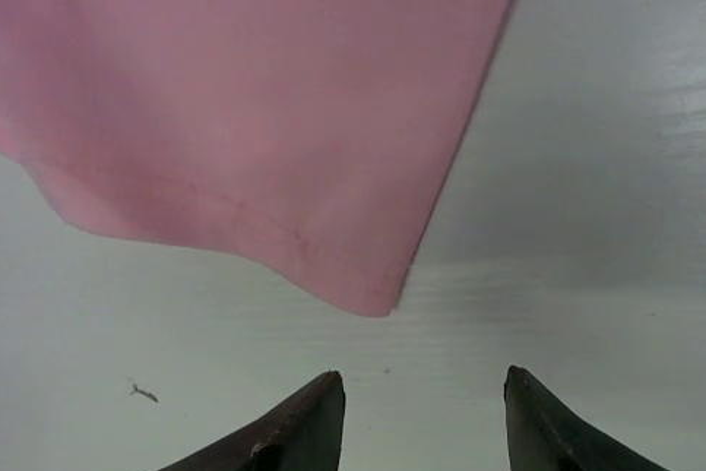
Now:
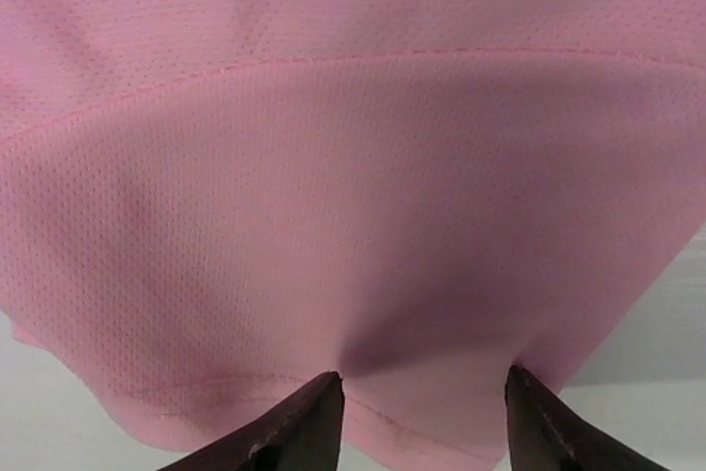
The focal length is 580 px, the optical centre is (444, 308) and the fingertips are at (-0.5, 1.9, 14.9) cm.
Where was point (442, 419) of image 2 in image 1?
[339, 235]
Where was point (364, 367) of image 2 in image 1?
[269, 178]
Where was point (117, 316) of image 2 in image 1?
[50, 95]
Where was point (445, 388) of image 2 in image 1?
[344, 205]
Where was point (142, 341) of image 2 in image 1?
[72, 123]
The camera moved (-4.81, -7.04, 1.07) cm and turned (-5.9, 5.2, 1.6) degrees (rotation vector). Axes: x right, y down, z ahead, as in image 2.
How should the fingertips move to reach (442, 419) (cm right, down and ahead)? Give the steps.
Same point in image 1: (339, 235)
Lens distortion: small
Corrected for the turn = (339, 235) rotated by (5.9, -5.2, -1.6) degrees = (278, 175)
Shift in y = 175 - 419 = -244 px
Pixels from centre = 175 - 308 = -133 px
Depth = (focal length · move down - pixels from centre · move ahead) / shift = (580 · (-7.04) - (-133) · 1.07) / (-244) = (-4083.2 - (-142.31)) / (-244) = -3940.89 / (-244) = 16.2 cm
Right of the camera = (x - centre x) · depth / focal length = (442 - 444) · 16.2 / 580 = -0.1 cm
Down from the camera = (y - centre y) · depth / focal length = (419 - 308) · 16.2 / 580 = 3.1 cm
Offset = (right, down, depth) - fingertips = (-0.1, 3.1, 16.2) - (-0.5, 1.9, 14.9) = (0.4, 1.2, 1.3) cm
Would the fingertips close on that exact spot? maybe
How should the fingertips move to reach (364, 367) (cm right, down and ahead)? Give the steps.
Same point in image 1: (269, 178)
Lens distortion: small
Corrected for the turn = (269, 178) rotated by (5.9, -5.2, -1.6) degrees = (199, 114)
Shift in y = 114 - 367 = -253 px
Pixels from centre = 114 - 308 = -194 px
Depth = (focal length · move down - pixels from centre · move ahead) / shift = (580 · (-7.04) - (-194) · 1.07) / (-253) = (-4083.2 - (-207.58)) / (-253) = -3875.62 / (-253) = 15.3 cm
Right of the camera = (x - centre x) · depth / focal length = (364 - 444) · 15.3 / 580 = -2.1 cm
Down from the camera = (y - centre y) · depth / focal length = (367 - 308) · 15.3 / 580 = 1.6 cm
Offset = (right, down, depth) - fingertips = (-2.1, 1.6, 15.3) - (-0.5, 1.9, 14.9) = (-1.6, -0.3, 0.4) cm
Would the fingertips close on that exact spot? maybe
